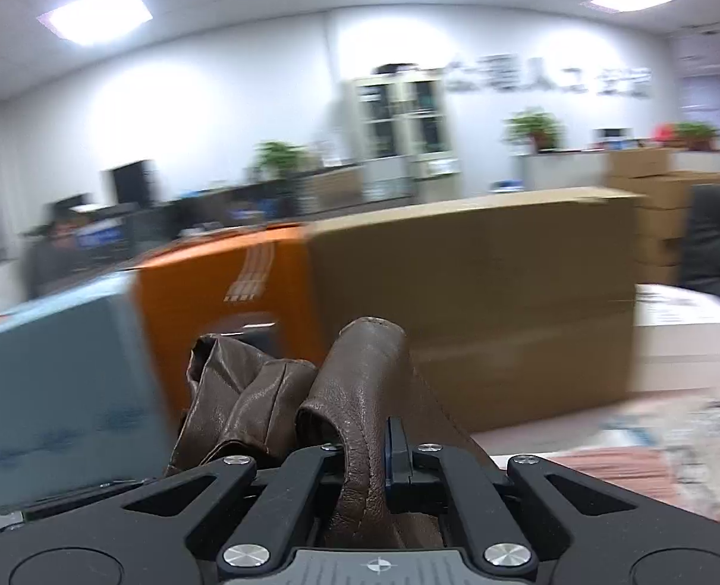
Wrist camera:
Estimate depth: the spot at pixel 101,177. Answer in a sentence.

The camera depth at the spot at pixel 101,177 is 3.27 m.

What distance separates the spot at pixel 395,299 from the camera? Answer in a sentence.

The camera's distance to the spot at pixel 395,299 comes out to 0.48 m.

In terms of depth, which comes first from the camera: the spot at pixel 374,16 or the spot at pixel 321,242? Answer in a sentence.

Looking at the spot at pixel 374,16 and the spot at pixel 321,242, what sits nearer the lens is the spot at pixel 321,242.

